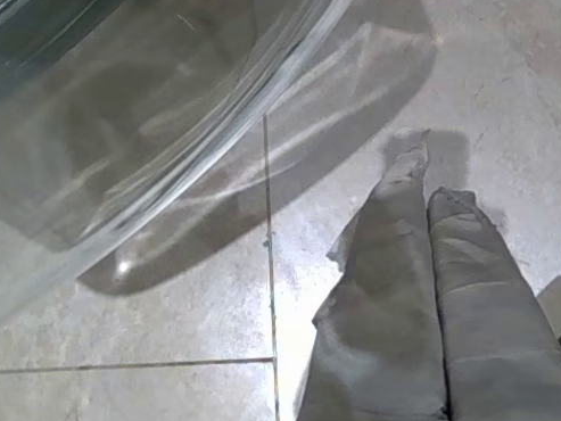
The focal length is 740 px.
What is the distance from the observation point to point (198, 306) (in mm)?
676

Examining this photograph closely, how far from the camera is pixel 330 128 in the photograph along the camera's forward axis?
68.0cm

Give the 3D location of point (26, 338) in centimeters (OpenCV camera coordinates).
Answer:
(-22.7, 11.7, 68.8)

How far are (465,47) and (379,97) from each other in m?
0.093

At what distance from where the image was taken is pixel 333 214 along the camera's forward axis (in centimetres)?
67.3

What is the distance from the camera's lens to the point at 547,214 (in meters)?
0.655

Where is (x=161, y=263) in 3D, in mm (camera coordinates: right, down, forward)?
(-106, 49, 683)

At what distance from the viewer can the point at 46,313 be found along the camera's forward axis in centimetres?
69.1

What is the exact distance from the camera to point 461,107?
671 mm

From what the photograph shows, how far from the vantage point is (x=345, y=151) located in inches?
26.65

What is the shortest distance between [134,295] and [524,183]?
36.9 centimetres

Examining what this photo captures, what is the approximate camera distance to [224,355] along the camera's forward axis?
0.669m

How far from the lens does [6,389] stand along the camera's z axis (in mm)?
685

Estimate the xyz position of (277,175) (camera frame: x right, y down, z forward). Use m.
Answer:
(-0.001, -0.031, 0.681)

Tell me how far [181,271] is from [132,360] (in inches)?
3.58
